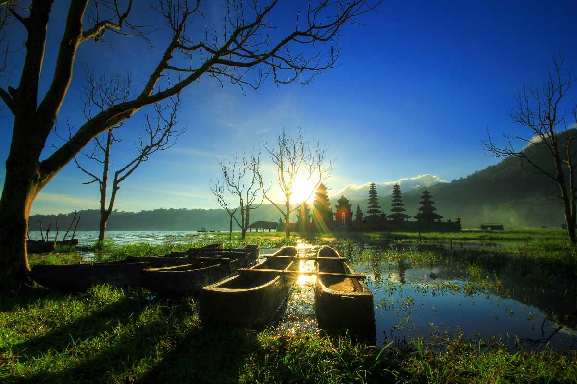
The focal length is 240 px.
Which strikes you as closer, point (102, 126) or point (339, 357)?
point (339, 357)

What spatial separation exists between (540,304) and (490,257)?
6544 millimetres

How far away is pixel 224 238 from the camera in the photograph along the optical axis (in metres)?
28.5

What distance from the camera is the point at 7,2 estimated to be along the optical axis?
6.16 metres

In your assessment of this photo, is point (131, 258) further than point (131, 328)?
Yes

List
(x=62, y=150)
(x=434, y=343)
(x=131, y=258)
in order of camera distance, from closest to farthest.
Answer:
(x=434, y=343) → (x=62, y=150) → (x=131, y=258)

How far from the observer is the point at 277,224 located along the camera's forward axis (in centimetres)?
6347

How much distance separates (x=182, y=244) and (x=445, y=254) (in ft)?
58.8

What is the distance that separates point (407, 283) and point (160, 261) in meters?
7.28

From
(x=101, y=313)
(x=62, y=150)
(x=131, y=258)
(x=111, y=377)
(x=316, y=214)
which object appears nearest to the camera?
(x=111, y=377)

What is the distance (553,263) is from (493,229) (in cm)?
5337

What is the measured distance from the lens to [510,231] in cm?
3703

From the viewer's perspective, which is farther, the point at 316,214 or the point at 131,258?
the point at 316,214

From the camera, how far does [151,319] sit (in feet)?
13.9

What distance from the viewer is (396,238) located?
85.7 feet

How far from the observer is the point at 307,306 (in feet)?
17.9

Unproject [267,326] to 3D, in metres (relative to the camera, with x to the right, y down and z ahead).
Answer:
(-0.38, 2.39, 4.21)

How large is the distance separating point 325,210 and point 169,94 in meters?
41.3

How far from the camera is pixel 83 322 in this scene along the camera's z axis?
404 centimetres

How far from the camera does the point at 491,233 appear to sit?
3269 cm

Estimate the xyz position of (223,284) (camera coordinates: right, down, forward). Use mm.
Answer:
(-1280, 1829, 4660)

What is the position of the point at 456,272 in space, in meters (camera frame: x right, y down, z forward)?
(6.18, 2.96, 8.72)

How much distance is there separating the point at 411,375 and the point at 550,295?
6022 millimetres
